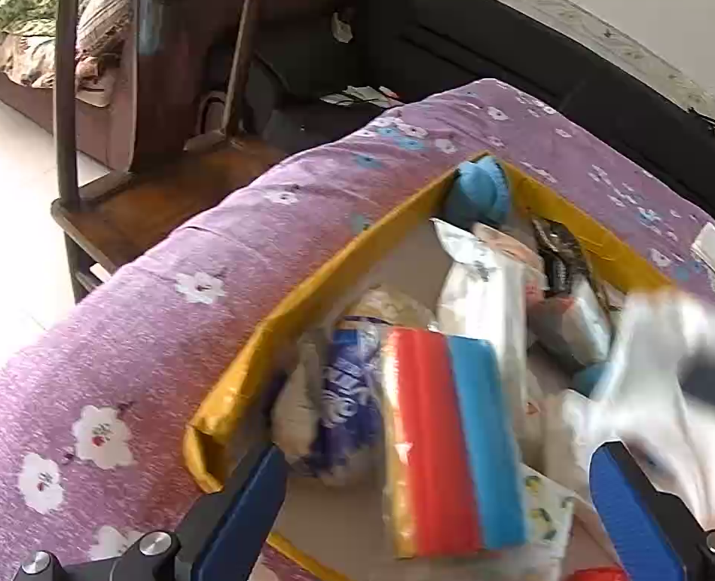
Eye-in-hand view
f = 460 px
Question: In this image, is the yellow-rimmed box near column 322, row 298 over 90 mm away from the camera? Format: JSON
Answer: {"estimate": true}

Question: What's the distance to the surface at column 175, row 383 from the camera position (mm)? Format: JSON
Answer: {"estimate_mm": 169}

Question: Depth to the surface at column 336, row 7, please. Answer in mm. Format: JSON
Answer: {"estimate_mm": 1481}

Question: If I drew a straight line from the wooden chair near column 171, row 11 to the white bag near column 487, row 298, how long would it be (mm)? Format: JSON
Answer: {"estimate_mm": 671}

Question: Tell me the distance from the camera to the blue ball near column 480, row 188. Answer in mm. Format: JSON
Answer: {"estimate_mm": 295}

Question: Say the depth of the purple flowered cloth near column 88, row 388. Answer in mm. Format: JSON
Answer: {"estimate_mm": 153}

